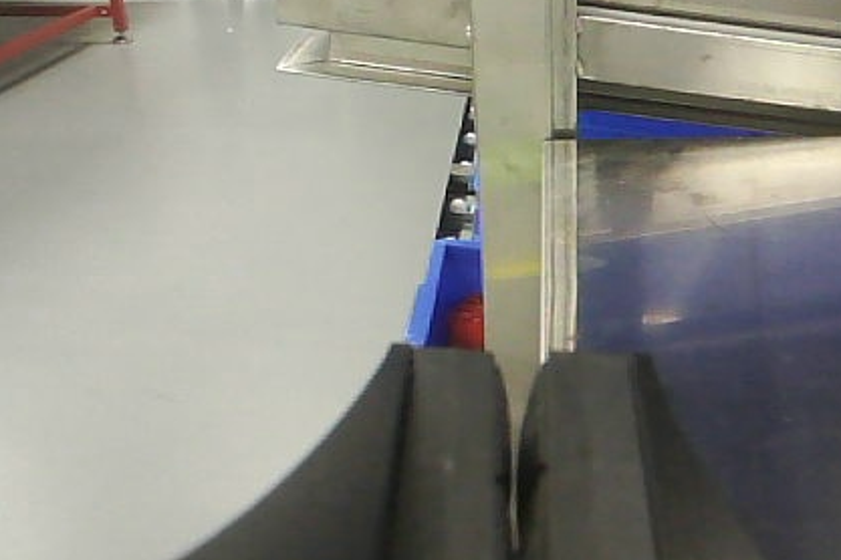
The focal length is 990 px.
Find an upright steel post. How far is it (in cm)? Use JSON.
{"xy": [523, 63], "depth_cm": 60.4}
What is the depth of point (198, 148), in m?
2.49
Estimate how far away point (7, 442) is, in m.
1.50
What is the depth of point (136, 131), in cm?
256.5
